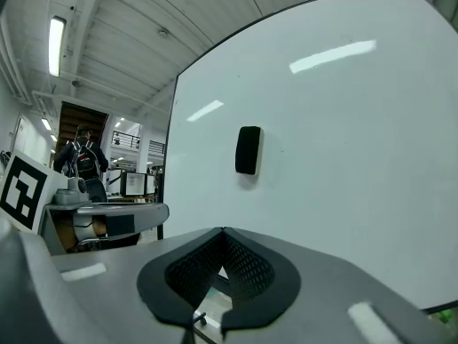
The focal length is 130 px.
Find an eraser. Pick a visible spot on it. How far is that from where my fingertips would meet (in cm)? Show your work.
Where the fingertips would meet: at (218, 230), depth ≈ 10.7 cm
Eraser: at (248, 151), depth ≈ 29.3 cm
Forward = object depth - fingertip depth = 29.3 - 10.7 = 18.6 cm
Right of the fingertips ≈ 5.4 cm
Down from the fingertips ≈ -8.8 cm
Straight-line distance = √(forward² + right² + down²) = √(18.6² + 5.4² + (-8.8)²) = 21.3 cm
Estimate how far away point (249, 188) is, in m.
0.31
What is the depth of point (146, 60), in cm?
141.2
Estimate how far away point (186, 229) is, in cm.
44.4
